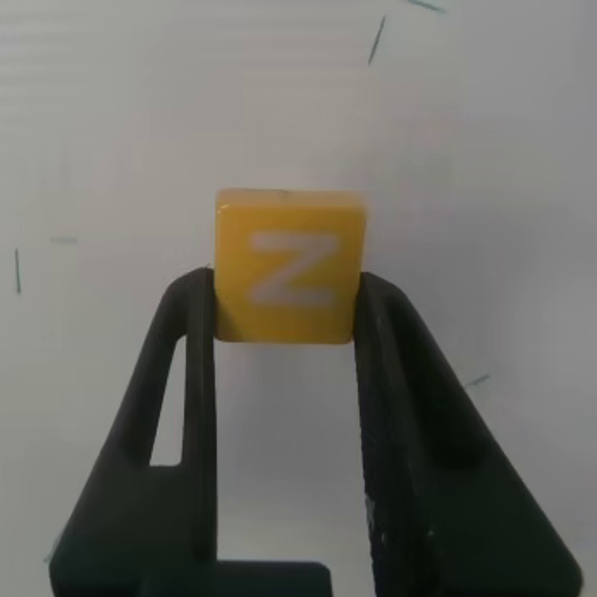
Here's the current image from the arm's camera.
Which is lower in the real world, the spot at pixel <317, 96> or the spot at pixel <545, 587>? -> the spot at pixel <317, 96>
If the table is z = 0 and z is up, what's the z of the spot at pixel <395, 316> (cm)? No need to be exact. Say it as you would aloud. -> six centimetres
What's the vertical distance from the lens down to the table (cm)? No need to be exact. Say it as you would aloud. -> sixteen centimetres
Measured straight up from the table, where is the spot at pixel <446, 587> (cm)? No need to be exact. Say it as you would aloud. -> eleven centimetres
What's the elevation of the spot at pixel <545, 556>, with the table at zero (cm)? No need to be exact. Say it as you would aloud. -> eleven centimetres
